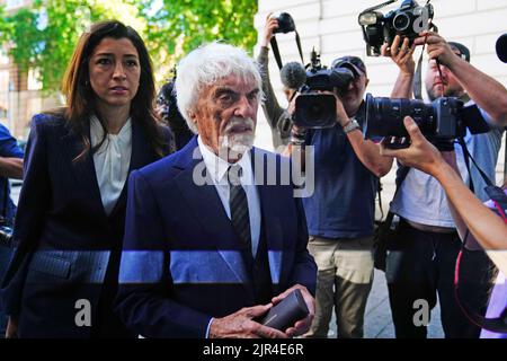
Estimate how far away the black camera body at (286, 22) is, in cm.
298.4
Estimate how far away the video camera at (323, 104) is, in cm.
216.4
